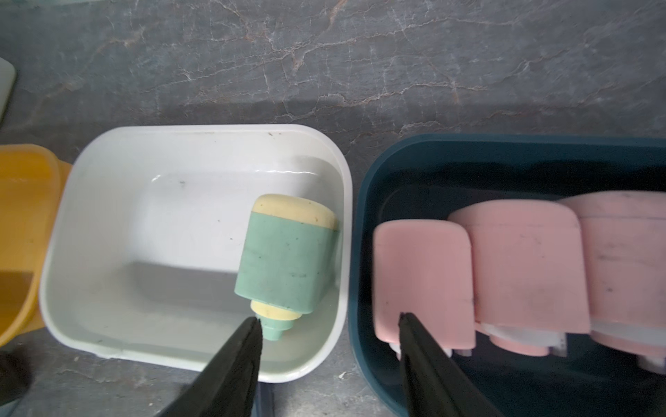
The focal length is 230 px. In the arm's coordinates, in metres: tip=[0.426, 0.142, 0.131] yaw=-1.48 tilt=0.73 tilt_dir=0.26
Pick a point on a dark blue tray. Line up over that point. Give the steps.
Dark blue tray: pixel (433, 174)
Where the gripper would land: (341, 310)
Gap right in the image ≈ 0.078 m
Gap up in the image ≈ 0.100 m
Image right, in the arm's axes = (cos(yaw), sin(yaw)) = (cos(-1.48), sin(-1.48)) = (0.091, -0.996)
Image up, in the arm's axes = (-sin(yaw), cos(yaw)) = (0.996, 0.091)
Move = gap right × image right + gap up × image up = 0.078 × (0.091, -0.996) + 0.100 × (0.996, 0.091) = (0.107, -0.069) m
Goal = tip + move = (0.426, 0.142) + (0.107, -0.069) = (0.533, 0.073) m
Length of the move = √(0.107² + (-0.069)²) = 0.127 m
Already lined up (within 0.02 m)? 0.127 ≥ 0.02, so no
